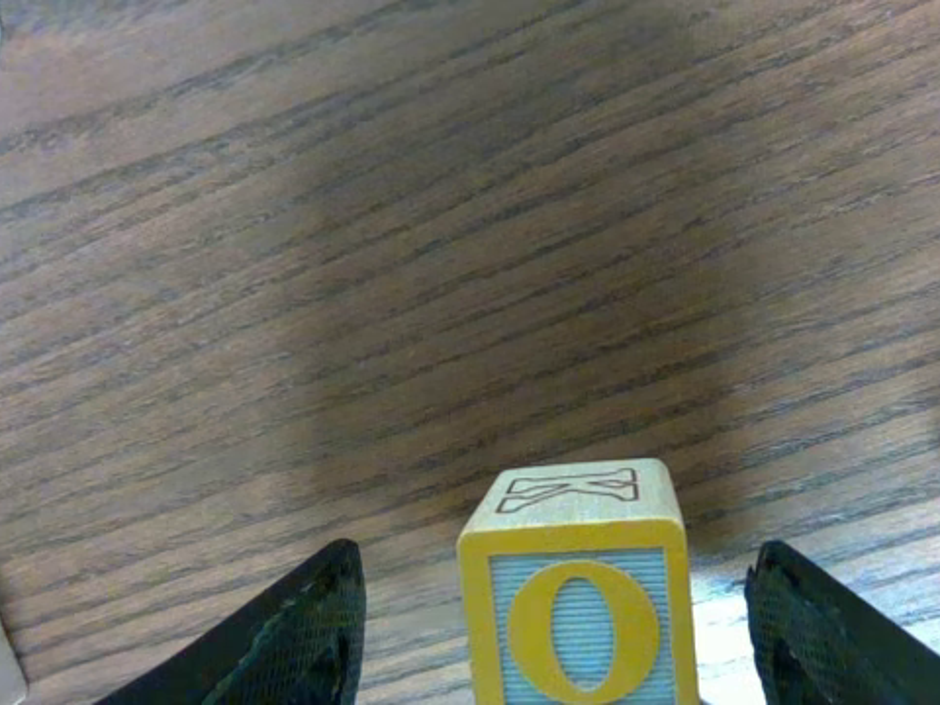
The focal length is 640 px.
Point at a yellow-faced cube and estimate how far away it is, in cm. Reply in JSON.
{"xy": [574, 564], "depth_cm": 8.0}
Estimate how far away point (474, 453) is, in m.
0.112
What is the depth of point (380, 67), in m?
0.109
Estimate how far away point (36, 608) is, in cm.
12.4
